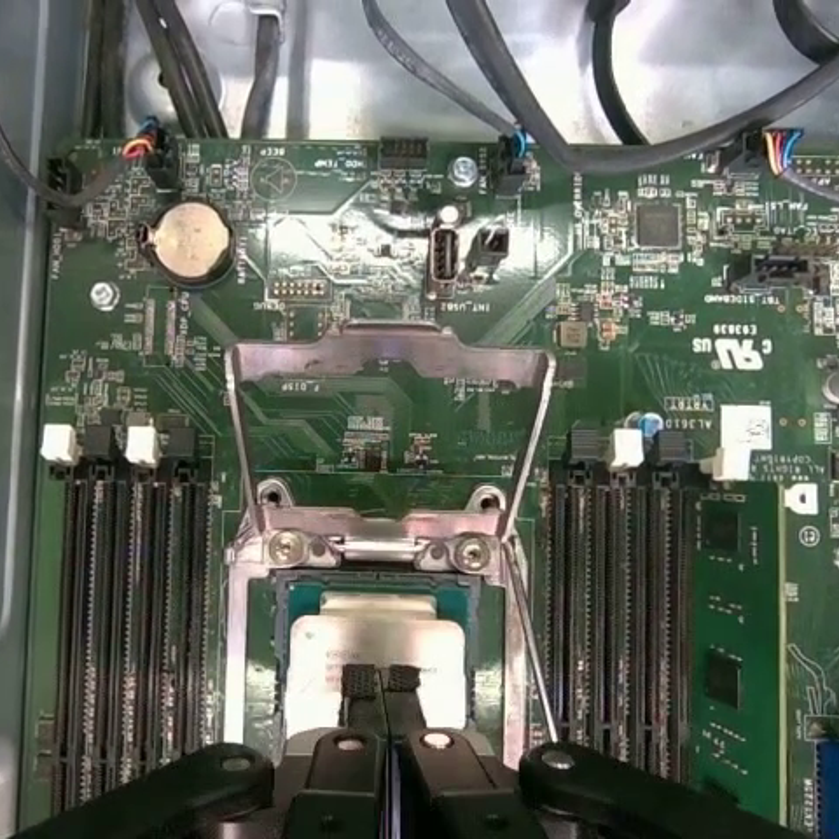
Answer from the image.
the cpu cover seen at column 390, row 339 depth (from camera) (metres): 0.176
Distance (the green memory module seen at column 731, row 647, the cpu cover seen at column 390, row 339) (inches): 4.2
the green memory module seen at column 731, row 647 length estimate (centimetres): 6.7
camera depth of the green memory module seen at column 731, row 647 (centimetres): 15.5
